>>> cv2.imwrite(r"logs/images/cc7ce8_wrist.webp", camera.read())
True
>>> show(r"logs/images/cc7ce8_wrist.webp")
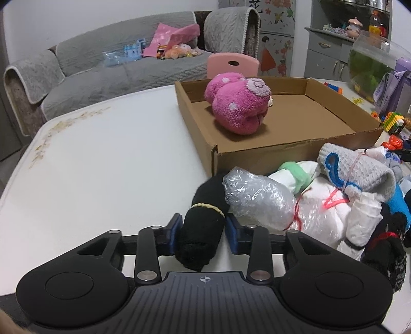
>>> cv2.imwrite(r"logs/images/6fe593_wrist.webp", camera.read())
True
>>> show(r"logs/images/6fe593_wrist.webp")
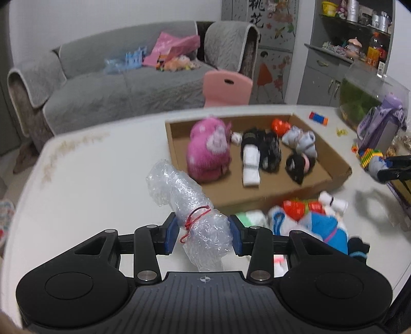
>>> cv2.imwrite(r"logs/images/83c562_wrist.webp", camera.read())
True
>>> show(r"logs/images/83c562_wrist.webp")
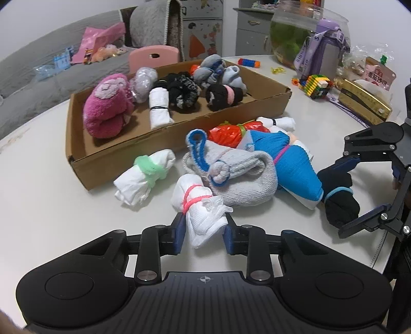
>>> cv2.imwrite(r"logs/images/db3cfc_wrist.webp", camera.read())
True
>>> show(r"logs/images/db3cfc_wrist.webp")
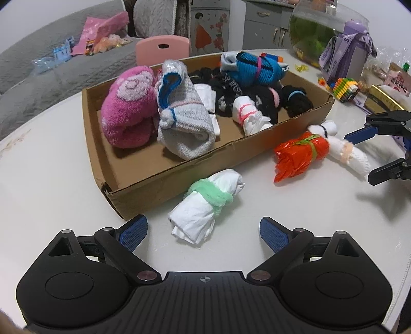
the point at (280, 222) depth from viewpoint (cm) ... 16.1
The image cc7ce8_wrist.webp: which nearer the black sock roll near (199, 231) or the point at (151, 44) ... black sock roll near (199, 231)
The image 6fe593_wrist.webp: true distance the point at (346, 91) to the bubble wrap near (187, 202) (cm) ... 71.8
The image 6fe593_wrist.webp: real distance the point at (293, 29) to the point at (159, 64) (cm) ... 112.3
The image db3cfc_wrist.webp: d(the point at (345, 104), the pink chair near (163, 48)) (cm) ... 77.2
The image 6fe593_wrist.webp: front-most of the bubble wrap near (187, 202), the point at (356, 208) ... bubble wrap near (187, 202)
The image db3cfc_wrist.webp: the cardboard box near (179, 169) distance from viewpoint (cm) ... 14.1
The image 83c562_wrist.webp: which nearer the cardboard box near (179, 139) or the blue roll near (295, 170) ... blue roll
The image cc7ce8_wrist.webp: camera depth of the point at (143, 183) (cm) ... 20.9
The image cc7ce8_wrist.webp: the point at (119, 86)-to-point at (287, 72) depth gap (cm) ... 50.8
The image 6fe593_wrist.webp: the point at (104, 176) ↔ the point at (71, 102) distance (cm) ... 90.7
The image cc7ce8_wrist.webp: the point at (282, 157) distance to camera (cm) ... 18.3
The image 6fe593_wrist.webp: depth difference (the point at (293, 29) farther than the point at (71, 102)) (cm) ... 23.7
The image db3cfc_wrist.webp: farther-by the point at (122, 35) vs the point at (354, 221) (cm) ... 83.3
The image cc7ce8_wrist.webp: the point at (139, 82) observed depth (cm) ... 91.7
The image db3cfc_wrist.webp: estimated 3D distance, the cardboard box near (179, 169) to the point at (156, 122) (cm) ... 8.7
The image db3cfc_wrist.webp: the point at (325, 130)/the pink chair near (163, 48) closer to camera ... point at (325, 130)
